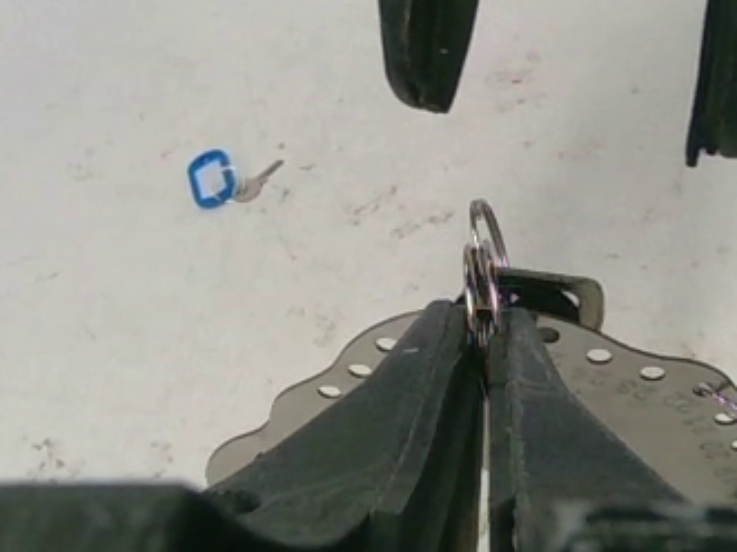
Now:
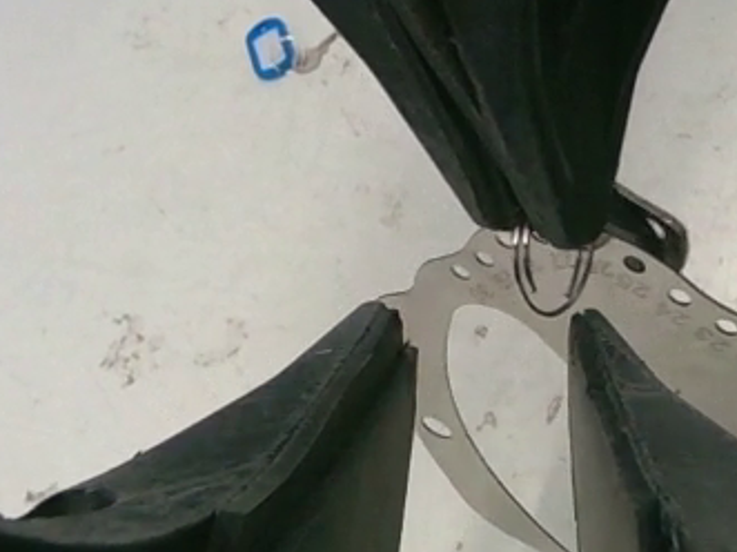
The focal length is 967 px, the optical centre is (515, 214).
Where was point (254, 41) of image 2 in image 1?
[196, 171]
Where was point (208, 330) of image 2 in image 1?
[131, 454]
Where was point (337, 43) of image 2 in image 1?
[279, 172]
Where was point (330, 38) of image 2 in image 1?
[272, 168]
